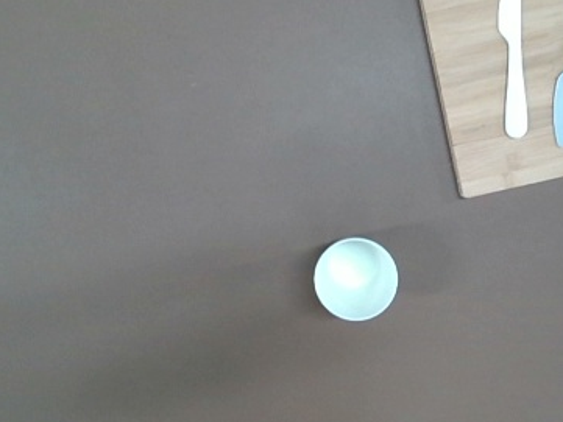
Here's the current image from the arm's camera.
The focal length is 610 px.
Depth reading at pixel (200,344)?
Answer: 64.7 centimeters.
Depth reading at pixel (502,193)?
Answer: 60.7 centimeters.
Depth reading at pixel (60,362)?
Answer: 66.1 centimeters.
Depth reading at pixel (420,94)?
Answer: 60.5 centimeters.
